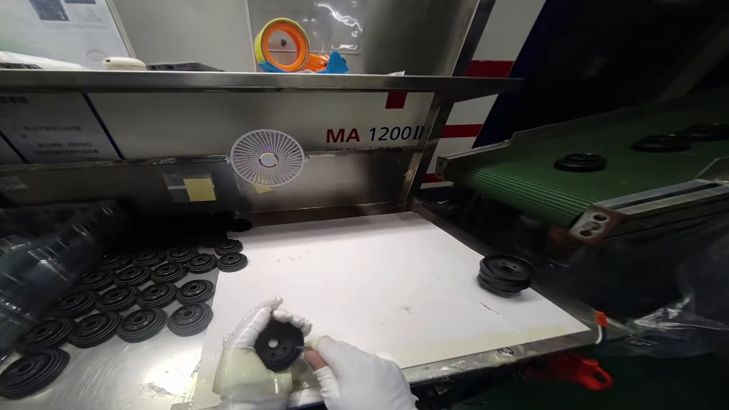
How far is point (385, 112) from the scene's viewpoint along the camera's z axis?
0.705m

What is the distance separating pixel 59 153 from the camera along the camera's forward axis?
15.34 inches

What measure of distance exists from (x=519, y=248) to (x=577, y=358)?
2.244 ft

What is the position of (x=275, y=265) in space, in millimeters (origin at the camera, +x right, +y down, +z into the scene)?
(-188, 168, 433)

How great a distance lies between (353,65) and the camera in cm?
58.2

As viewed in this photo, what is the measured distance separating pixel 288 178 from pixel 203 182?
0.259 meters

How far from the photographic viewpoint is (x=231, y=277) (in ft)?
1.239

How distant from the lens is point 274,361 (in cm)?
21.1

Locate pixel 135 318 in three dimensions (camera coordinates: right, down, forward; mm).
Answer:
(-339, 224, 240)

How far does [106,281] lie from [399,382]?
520mm

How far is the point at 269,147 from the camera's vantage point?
423 mm

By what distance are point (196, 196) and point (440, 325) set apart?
662 mm

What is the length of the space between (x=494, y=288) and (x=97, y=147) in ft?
3.087

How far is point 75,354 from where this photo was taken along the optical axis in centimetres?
18.9

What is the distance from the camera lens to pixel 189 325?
25.7 centimetres

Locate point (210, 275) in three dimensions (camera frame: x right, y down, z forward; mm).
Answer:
(-302, 185, 370)

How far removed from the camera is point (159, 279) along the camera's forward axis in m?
0.328
